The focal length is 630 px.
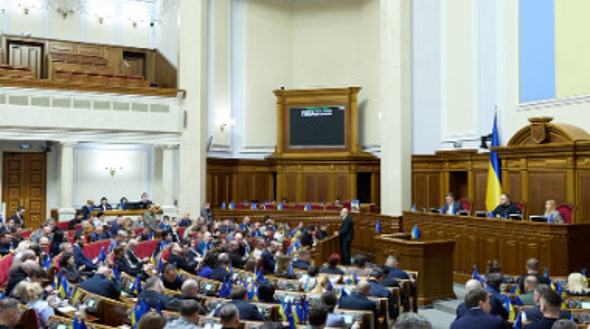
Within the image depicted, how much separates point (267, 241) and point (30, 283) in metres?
6.03

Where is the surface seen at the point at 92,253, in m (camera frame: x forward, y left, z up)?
(11.85, 3.77, -1.71)

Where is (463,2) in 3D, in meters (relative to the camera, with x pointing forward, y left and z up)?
(15.71, -4.19, 3.95)

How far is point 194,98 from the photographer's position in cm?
1826

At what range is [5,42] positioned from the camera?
66.7 feet

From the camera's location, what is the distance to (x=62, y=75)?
1992 cm

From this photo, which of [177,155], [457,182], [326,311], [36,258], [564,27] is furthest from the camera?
[177,155]

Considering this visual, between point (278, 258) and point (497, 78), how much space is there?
760 cm

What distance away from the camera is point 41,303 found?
632cm

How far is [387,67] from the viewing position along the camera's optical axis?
16.4 metres

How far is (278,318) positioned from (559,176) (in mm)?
8052

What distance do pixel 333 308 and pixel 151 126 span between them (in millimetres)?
13255

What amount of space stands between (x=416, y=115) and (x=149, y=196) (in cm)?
895

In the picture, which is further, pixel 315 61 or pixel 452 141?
pixel 315 61

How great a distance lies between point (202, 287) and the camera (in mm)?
8039

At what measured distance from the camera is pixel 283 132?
1956 centimetres

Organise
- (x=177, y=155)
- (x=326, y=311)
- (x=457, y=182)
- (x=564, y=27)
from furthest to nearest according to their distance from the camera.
(x=177, y=155) → (x=457, y=182) → (x=564, y=27) → (x=326, y=311)

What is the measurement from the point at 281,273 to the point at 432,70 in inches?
348

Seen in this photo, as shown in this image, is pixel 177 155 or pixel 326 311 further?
pixel 177 155

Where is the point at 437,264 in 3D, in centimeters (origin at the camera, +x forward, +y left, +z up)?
(1032, -241, -170)

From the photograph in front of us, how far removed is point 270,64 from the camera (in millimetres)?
20794

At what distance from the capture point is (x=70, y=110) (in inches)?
676

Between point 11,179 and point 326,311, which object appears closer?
point 326,311
